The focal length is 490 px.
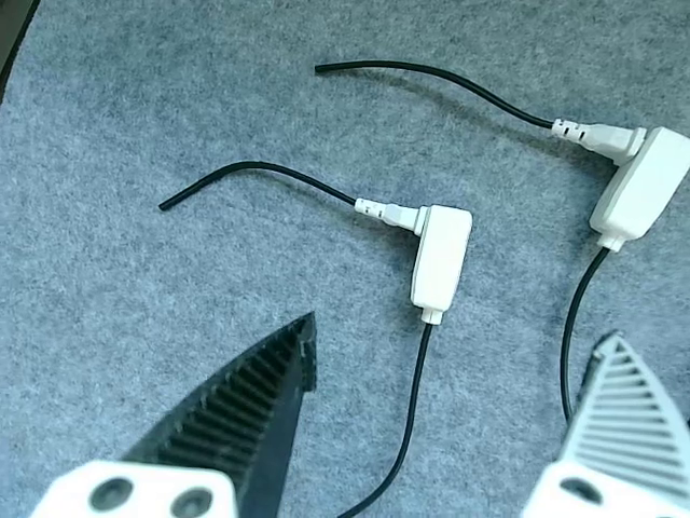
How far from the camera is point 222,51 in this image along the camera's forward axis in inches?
11.10

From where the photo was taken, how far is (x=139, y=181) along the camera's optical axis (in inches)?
11.30

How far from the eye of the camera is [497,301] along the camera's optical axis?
247 millimetres

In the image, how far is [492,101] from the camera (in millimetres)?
241

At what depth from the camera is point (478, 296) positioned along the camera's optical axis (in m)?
0.249

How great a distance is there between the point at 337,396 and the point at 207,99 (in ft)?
0.600

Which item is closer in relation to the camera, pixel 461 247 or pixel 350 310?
pixel 461 247

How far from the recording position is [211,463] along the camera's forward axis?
0.267 ft

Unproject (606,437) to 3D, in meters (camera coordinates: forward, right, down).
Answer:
(0.081, 0.043, 0.030)

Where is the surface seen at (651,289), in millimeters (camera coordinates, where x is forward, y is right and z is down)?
(234, 147, 15)

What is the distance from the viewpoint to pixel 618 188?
0.218 m

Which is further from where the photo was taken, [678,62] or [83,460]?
[83,460]

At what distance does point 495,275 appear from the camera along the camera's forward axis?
248 millimetres

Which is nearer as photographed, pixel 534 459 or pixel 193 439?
pixel 193 439

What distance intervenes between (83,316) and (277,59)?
0.188 metres

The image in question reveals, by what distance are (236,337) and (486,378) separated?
136 mm

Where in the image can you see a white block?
(442, 254)

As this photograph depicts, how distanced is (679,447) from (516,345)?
0.564 feet
